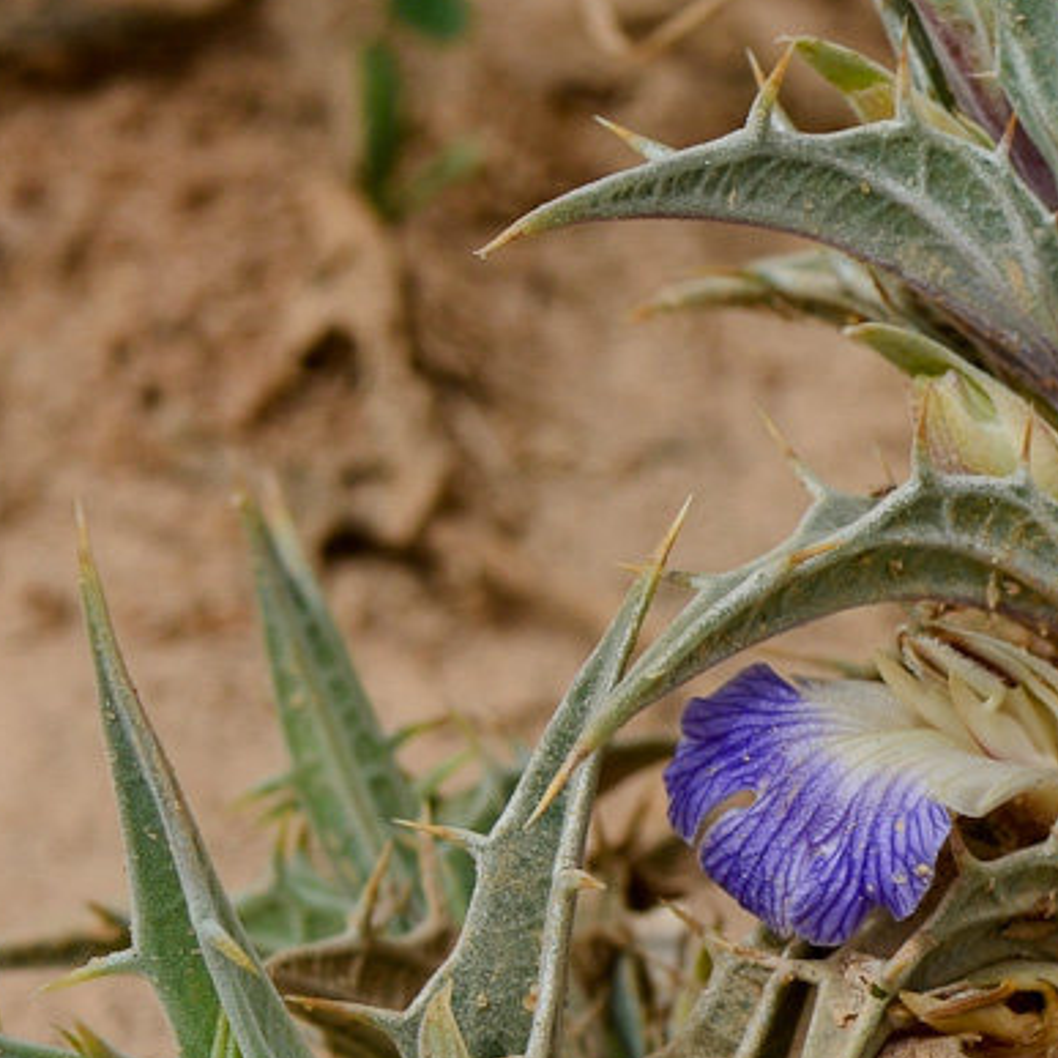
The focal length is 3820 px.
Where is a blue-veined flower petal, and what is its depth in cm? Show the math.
Pixel: (821, 799)
Edge pixels: (665, 777), (1032, 783)
Apparent size = √((1032 − 665)² + (783 − 777)²) = 367 px
Physical size ≈ 3.1 cm
Depth = focal length × physical size ÷ apparent size = 3820 × 3.1 ÷ 367 = 32.3 cm
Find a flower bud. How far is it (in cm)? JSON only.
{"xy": [996, 436], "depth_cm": 33.1}
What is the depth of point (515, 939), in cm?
32.9
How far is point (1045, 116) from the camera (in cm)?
32.4
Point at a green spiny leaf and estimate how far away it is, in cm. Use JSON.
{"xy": [228, 974], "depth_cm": 30.5}
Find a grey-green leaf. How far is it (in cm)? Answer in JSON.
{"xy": [878, 222], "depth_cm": 32.4}
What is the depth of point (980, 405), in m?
0.332
